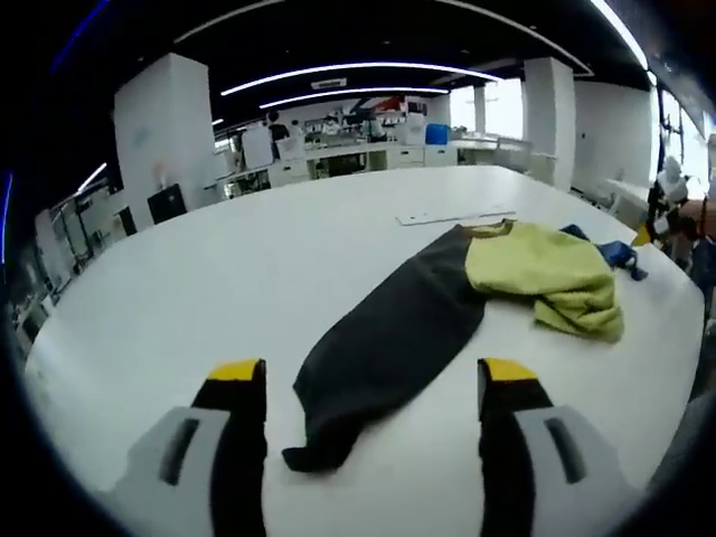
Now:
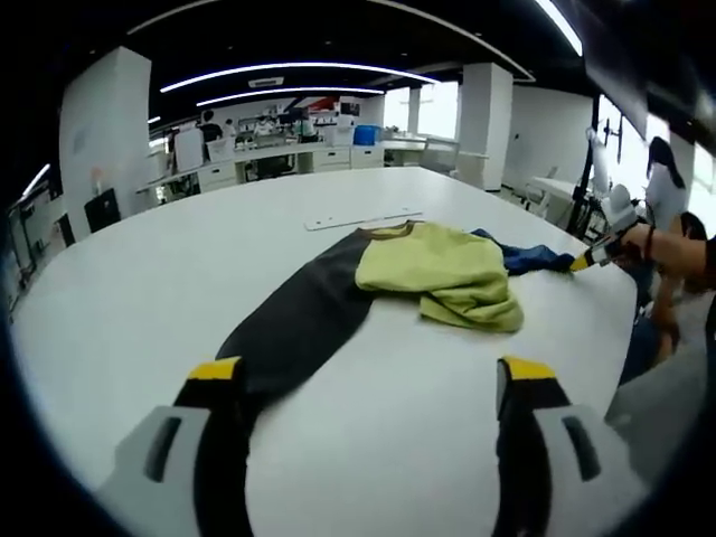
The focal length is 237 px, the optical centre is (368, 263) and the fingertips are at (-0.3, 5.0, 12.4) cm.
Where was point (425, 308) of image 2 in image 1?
[539, 312]
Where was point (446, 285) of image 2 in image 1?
[561, 289]
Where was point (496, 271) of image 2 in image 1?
[606, 274]
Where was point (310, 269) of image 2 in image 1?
[415, 266]
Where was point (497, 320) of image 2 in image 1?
[604, 328]
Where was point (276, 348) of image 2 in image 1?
[387, 352]
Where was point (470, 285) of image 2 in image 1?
[582, 289]
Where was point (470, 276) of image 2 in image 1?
[584, 280]
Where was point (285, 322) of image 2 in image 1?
[395, 323]
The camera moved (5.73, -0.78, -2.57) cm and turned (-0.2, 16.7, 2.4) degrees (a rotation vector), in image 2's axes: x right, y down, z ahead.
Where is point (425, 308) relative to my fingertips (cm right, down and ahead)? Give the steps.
Same point in image 1: (539, 312)
Lens distortion: too large to triangulate
Depth: about 28.6 cm
Right of the camera: about 7.1 cm
Down from the camera: about 5.5 cm
Offset = (right, down, depth) - fingertips = (7.1, 5.5, 28.6) - (-0.3, 5.0, 12.4) = (7.4, 0.5, 16.2) cm
Would closing now pinch that exact spot? no
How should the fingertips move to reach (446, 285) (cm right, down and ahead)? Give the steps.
Same point in image 1: (561, 289)
Lens distortion: too large to triangulate
Depth: about 28.5 cm
Right of the camera: about 9.9 cm
Down from the camera: about 2.8 cm
Offset = (right, down, depth) - fingertips = (9.9, 2.8, 28.5) - (-0.3, 5.0, 12.4) = (10.2, -2.2, 16.1) cm
Would closing now pinch that exact spot? no
